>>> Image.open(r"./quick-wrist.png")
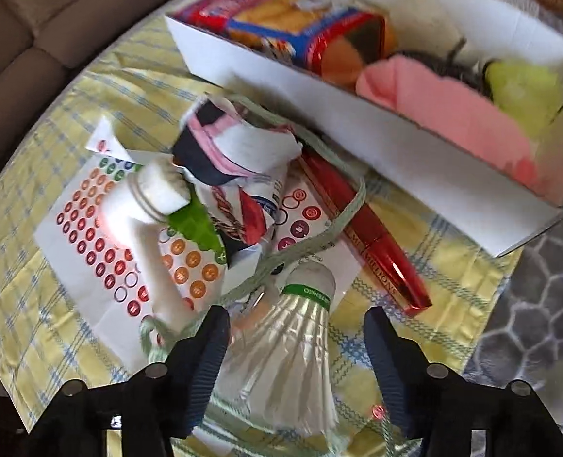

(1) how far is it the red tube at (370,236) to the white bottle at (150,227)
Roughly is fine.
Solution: ~13 cm.
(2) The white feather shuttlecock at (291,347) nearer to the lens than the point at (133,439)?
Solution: No.
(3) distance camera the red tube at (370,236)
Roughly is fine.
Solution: ~15 cm.
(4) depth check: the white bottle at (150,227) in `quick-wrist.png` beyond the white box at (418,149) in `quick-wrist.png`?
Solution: Yes.
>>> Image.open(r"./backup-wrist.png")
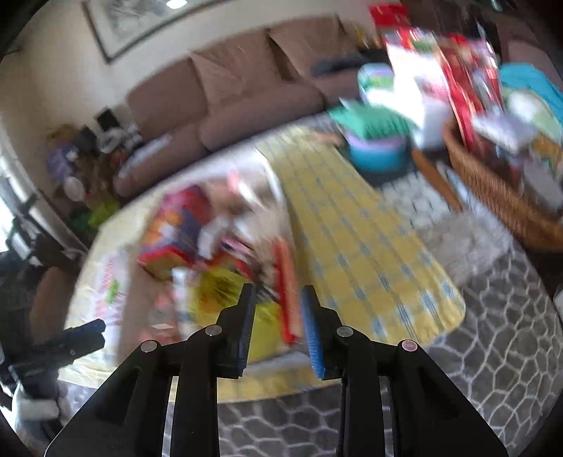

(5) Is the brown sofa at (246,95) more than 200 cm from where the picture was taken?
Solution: No.
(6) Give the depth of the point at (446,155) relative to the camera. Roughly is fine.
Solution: ~28 cm.
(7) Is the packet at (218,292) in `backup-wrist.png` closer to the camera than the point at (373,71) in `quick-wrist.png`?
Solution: No.
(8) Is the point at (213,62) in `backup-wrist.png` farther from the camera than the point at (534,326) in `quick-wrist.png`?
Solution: Yes.
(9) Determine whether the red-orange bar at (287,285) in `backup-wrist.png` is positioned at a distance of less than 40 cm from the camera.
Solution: Yes.
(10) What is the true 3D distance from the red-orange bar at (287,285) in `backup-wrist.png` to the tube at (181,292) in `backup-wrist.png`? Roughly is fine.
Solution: ~12 cm.
